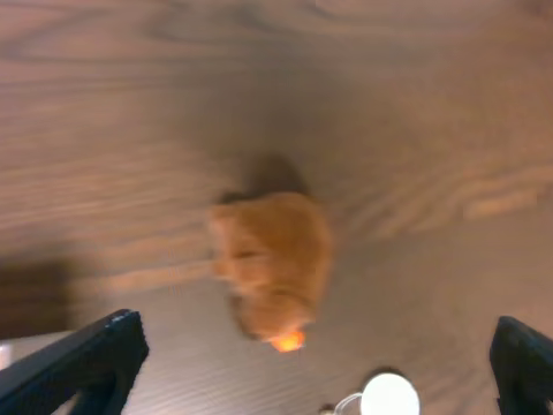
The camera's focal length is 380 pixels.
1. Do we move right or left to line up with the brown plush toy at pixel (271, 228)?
Left.
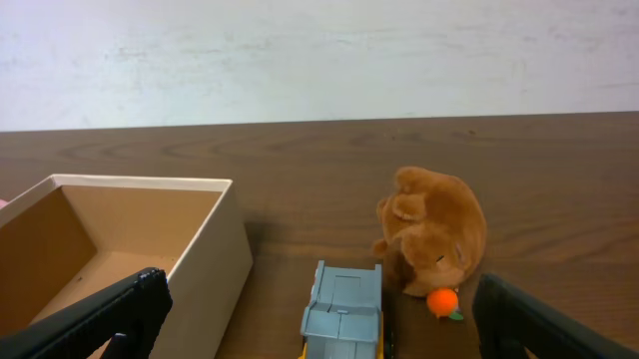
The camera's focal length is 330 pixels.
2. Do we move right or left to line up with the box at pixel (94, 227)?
Left.
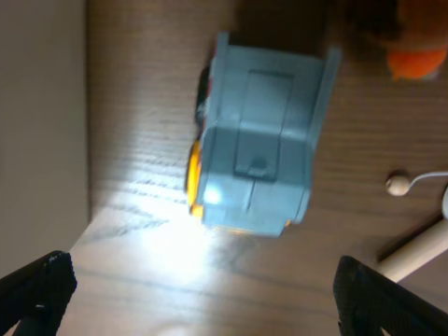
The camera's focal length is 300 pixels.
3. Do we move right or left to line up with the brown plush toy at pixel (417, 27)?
Right.
